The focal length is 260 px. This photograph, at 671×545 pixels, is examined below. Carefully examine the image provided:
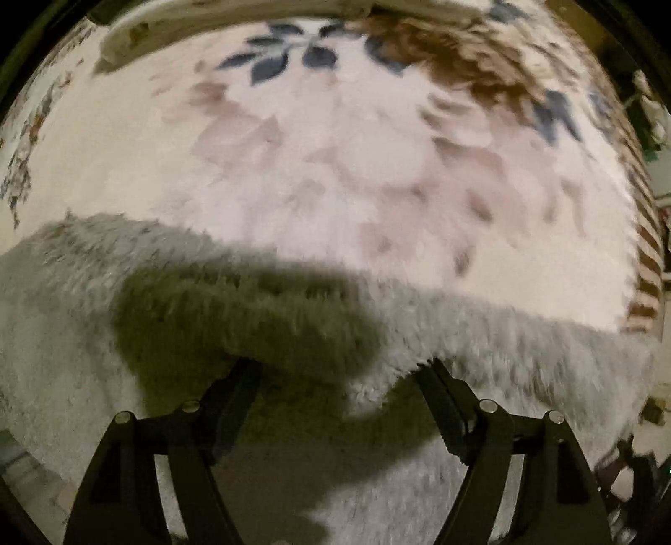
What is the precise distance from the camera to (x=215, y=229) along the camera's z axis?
107 millimetres

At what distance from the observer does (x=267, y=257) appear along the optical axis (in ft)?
0.353

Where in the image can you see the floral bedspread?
[336,168]

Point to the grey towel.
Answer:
(482, 336)

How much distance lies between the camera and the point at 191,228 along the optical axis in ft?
0.353

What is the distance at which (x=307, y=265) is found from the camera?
10.7cm
